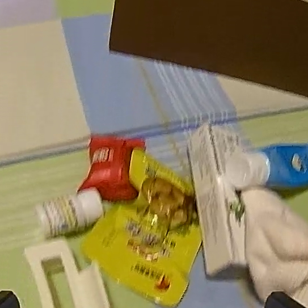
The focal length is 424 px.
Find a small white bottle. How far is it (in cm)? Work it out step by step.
Position in the image: (68, 211)
Edge pixels: (39, 223), (103, 204)
Apparent span = √((103 - 39)² + (223 - 204)²) = 67 px
Actual span ≈ 4.9 cm
Distance from the camera = focal length × actual span / apparent span = 424 × 4.9 / 67 = 31.0 cm
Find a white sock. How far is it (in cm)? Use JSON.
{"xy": [289, 257], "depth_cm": 27.3}
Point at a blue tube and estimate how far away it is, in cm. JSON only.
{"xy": [283, 170], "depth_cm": 33.6}
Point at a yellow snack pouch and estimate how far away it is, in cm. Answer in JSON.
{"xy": [147, 240], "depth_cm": 31.3}
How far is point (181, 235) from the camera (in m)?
0.324
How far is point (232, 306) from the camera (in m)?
0.307
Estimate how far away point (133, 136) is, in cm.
37.2
